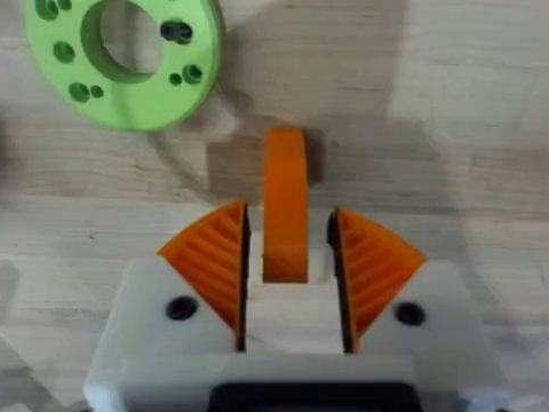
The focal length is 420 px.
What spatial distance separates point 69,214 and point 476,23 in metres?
0.257

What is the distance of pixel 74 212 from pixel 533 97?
0.907 ft

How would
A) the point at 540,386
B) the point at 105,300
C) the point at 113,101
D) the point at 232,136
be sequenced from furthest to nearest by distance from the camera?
the point at 540,386
the point at 105,300
the point at 232,136
the point at 113,101

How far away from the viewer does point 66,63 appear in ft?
0.665

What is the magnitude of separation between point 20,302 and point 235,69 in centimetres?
22.7

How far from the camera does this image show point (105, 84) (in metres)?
0.207

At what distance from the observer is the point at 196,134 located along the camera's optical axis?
238 millimetres

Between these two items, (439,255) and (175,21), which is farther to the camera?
(439,255)

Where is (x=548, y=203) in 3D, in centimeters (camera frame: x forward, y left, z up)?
(25.4, -17.0, 0.2)

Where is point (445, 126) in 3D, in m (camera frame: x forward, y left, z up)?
(0.232, -0.096, 0.045)

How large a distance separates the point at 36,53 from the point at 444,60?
203 millimetres

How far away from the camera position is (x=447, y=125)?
0.232m

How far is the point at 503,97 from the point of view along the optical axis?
0.735 feet

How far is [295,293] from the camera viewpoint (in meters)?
0.293

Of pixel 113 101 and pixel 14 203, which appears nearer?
pixel 113 101

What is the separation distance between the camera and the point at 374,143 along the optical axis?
238mm

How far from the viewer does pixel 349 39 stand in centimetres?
21.2

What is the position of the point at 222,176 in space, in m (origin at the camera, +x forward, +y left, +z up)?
(0.251, 0.031, 0.017)

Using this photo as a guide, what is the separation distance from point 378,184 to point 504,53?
3.78 inches

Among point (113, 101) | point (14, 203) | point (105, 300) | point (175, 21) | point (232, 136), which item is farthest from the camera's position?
point (105, 300)

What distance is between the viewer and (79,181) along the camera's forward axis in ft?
0.836

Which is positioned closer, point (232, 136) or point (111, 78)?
point (111, 78)

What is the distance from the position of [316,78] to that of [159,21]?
0.082 metres
